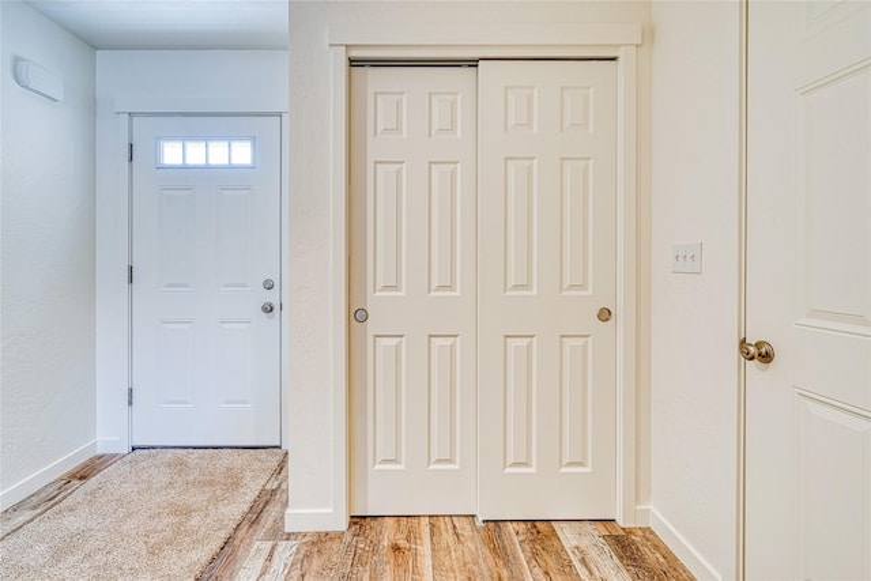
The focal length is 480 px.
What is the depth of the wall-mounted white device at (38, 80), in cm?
237.1
